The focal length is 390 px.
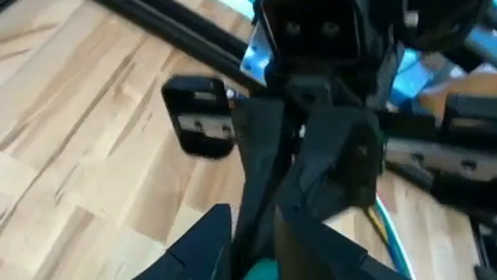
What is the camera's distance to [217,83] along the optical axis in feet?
0.728

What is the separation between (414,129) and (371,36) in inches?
1.88

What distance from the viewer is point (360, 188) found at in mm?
193

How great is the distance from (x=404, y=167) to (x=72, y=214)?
496 millimetres

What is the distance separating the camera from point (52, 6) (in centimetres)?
46.5

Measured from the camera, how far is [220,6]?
65.1 cm

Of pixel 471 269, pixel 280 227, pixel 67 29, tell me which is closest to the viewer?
pixel 280 227

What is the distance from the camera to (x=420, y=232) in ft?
1.873

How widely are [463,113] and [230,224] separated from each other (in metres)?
0.125

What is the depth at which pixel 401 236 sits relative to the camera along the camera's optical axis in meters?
0.542

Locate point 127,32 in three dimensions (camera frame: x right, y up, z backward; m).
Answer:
(-0.162, 0.144, -0.507)

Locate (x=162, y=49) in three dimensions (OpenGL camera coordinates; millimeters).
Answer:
(-118, 122, -521)

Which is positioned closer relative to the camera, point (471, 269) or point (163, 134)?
point (163, 134)

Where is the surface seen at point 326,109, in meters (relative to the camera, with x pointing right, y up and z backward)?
(0.034, 0.014, -0.180)

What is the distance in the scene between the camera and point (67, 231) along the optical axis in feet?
1.032

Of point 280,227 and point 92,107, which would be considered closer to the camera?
point 280,227

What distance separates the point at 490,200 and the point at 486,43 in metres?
0.805

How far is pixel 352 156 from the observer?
0.184 metres

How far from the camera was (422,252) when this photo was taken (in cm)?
54.6

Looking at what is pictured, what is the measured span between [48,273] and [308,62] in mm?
252

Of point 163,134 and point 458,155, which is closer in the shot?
point 458,155

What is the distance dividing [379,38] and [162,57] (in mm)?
367

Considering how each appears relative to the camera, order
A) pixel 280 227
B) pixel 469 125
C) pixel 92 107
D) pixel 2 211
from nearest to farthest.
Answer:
pixel 280 227 < pixel 469 125 < pixel 2 211 < pixel 92 107
